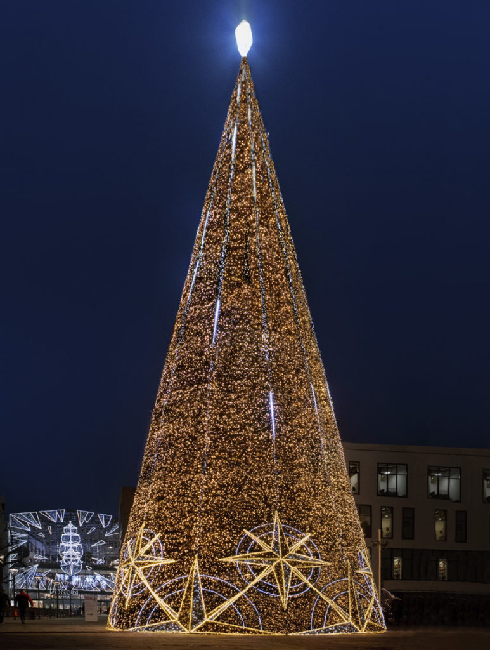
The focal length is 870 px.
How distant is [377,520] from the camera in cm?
4859

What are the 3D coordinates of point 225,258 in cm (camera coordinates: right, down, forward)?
(-45, -154, 1992)

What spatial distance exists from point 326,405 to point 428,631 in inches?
283

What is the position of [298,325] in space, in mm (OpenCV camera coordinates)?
(1222, 22, 19859)

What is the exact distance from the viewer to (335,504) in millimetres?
19016

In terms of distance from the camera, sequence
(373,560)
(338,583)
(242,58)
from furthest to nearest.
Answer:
(373,560)
(242,58)
(338,583)

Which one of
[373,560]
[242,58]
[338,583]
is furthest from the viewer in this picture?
[373,560]

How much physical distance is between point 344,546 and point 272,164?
9.26m

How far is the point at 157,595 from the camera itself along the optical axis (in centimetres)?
1789

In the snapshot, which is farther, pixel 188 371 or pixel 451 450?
pixel 451 450

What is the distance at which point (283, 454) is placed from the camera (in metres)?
18.7

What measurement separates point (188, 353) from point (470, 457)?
34542 mm

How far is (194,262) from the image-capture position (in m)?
20.4

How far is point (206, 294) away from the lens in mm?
19828

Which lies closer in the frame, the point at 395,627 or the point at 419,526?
the point at 395,627

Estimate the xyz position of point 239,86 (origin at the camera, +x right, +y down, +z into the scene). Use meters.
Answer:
(-0.13, -5.91, 21.44)

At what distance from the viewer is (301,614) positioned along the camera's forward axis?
17641 mm

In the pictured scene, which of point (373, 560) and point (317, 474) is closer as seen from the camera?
point (317, 474)

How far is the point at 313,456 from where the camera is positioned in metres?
19.0

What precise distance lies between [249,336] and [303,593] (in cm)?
559

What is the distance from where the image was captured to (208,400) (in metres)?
19.0

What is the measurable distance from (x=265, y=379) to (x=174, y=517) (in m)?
3.55

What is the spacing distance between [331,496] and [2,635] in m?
7.62
